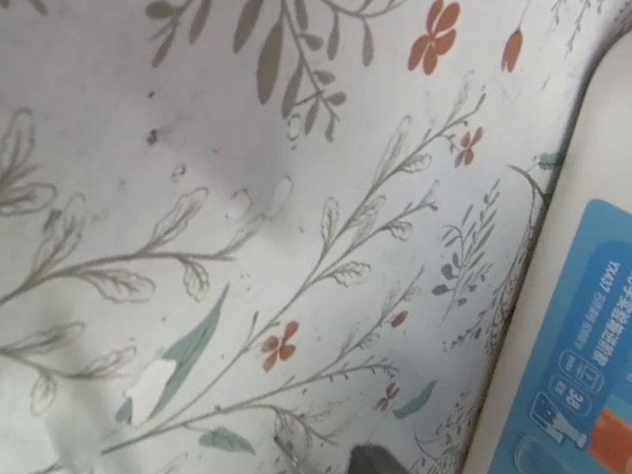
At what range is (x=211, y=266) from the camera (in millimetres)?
114

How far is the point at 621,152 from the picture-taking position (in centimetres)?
20.7

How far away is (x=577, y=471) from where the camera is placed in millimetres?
274

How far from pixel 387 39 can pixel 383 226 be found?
0.170 ft

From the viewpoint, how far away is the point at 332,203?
5.35 inches

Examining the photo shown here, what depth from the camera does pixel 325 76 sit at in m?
0.11

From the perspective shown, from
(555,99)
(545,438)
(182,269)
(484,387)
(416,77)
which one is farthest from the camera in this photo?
(484,387)

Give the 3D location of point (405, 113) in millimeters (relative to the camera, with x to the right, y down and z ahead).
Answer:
(20, -28, 141)

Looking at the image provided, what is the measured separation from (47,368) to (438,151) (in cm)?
11.3

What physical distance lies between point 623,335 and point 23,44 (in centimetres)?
22.3

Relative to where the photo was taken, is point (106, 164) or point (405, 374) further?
point (405, 374)

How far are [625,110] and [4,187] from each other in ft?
0.63

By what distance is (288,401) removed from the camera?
0.552 ft

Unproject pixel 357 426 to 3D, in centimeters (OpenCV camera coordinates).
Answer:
(1.1, 6.1, 21.5)

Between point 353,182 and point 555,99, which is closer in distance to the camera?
point 353,182

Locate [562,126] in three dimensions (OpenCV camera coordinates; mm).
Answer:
(82, -38, 220)

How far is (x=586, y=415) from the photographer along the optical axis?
25.9 centimetres

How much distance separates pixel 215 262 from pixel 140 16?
0.05 metres

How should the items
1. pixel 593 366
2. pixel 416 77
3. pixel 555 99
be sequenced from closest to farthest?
pixel 416 77 → pixel 555 99 → pixel 593 366

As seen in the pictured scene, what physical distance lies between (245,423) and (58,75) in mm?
111

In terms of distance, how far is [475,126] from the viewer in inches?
6.76

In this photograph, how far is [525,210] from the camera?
23.3 cm

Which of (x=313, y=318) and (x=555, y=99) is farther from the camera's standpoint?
(x=555, y=99)
